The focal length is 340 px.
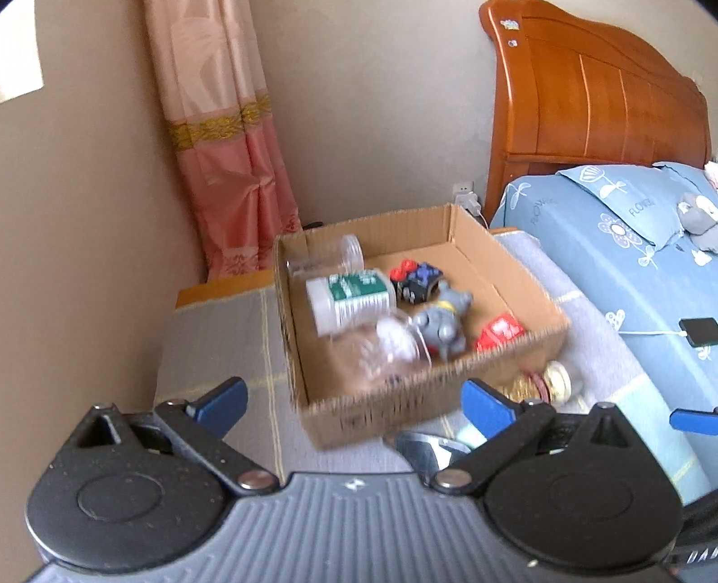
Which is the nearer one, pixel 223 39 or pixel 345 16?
pixel 223 39

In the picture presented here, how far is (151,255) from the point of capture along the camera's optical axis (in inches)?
19.08

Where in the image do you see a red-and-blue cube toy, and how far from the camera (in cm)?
(415, 282), 37.1 cm

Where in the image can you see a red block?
(501, 332)

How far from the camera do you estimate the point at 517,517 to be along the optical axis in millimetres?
45

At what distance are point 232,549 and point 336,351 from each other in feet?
0.966

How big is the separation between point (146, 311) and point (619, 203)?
3.785 ft

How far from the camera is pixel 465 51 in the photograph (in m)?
0.827

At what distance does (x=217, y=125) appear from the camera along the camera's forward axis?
544 millimetres

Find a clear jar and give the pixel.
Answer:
[323, 260]

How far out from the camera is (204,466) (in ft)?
0.206

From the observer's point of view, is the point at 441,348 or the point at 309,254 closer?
the point at 441,348

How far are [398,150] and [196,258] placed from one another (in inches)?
27.81

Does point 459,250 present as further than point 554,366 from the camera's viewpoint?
Yes

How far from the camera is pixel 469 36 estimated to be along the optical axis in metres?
0.790

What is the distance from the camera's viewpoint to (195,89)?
0.485 m

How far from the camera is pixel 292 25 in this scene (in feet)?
2.313

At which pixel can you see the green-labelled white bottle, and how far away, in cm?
(352, 300), 32.3 cm

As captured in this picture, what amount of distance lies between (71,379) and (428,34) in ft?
3.755

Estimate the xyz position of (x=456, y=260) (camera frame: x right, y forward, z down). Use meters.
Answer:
(0.133, 0.443, -0.043)

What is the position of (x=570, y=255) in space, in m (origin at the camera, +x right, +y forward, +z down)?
(0.534, 0.724, -0.095)

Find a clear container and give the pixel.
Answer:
(386, 348)
